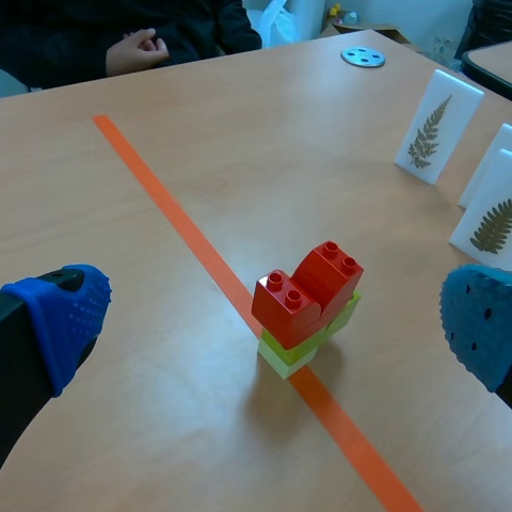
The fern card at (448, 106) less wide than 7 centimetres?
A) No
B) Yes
B) Yes
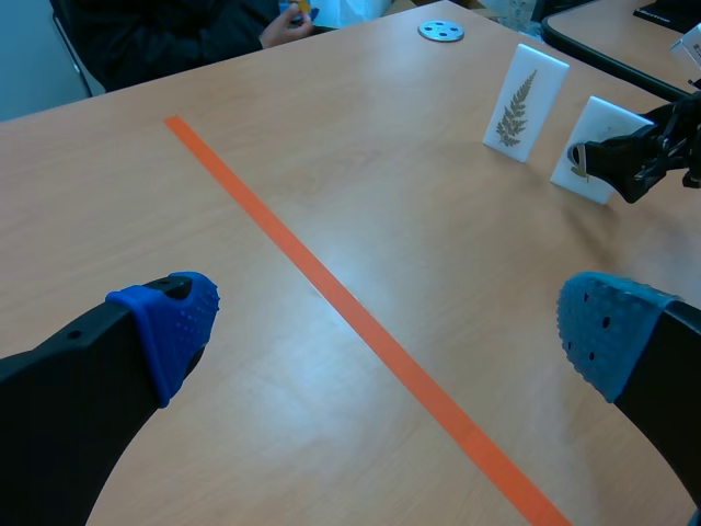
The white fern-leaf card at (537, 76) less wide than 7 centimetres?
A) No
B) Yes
B) Yes
